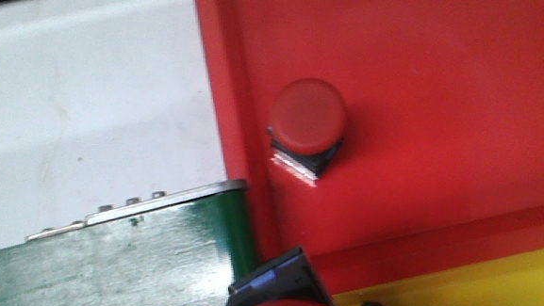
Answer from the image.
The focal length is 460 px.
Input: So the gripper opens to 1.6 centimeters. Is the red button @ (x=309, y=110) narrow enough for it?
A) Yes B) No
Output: B)
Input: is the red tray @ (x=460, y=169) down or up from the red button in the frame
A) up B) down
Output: B)
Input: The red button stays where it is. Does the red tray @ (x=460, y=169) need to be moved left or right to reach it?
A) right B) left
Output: B)
